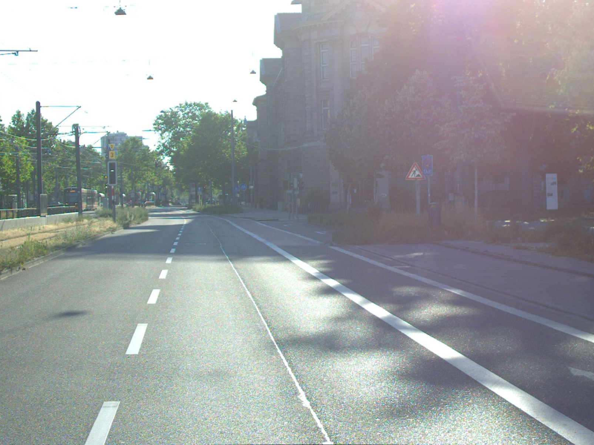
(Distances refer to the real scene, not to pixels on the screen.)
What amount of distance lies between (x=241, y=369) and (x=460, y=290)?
377 inches

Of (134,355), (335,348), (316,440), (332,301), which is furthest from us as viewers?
(332,301)

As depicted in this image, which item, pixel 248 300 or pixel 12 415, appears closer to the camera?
pixel 12 415

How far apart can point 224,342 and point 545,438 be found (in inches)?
224

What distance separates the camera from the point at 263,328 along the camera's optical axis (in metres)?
14.8

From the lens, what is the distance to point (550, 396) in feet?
32.7

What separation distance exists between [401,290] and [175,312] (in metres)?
5.05

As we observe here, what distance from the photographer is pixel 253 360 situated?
39.2 feet

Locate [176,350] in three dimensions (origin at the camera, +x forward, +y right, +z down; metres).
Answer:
(12.66, -1.20, 1.27)

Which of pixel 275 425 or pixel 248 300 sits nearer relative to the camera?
pixel 275 425

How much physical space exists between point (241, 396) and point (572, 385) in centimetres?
282

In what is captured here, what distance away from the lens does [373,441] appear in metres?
8.14

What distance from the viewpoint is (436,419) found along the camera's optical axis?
886 cm

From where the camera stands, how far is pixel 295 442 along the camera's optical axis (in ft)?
26.3

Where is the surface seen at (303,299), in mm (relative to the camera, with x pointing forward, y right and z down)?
(18899, 91, 1136)

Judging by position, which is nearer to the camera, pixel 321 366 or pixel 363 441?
pixel 363 441

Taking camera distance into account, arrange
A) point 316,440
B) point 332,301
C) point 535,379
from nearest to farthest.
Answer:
point 316,440 < point 535,379 < point 332,301

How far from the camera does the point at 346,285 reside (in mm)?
22022

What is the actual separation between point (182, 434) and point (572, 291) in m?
12.4

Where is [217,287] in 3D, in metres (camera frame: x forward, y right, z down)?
(21.28, -1.33, 1.08)

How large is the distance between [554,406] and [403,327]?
219 inches

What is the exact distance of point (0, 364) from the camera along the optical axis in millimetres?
11680

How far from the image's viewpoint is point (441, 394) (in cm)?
1004
